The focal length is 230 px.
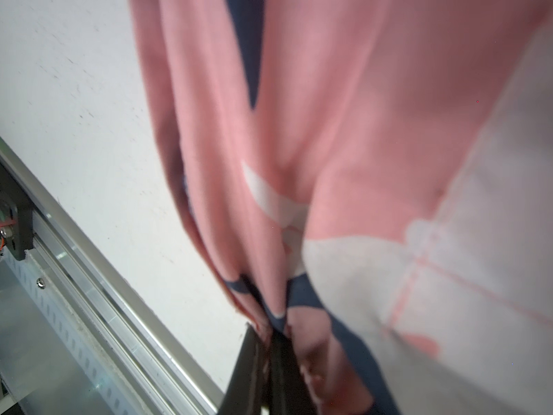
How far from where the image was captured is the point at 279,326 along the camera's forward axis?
0.298ft

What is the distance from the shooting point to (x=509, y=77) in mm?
52

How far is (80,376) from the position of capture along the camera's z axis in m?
0.212

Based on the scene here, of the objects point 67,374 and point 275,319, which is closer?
point 275,319

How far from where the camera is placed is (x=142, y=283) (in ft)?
0.431

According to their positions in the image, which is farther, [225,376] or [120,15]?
[225,376]

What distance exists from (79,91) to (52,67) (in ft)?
0.076

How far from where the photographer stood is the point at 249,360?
0.073 metres

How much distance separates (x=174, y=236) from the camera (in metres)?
0.110

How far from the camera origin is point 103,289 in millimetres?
153

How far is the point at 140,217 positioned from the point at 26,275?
0.648ft

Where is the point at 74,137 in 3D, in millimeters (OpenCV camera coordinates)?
(-113, -36, 121)

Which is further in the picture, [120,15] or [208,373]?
[208,373]

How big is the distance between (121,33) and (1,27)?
0.104 meters

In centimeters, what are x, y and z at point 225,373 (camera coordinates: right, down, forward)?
(-2.7, 8.2, 12.1)

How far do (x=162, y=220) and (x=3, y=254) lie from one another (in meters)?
0.251

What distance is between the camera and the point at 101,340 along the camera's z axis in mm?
172

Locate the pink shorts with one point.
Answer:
(322, 144)
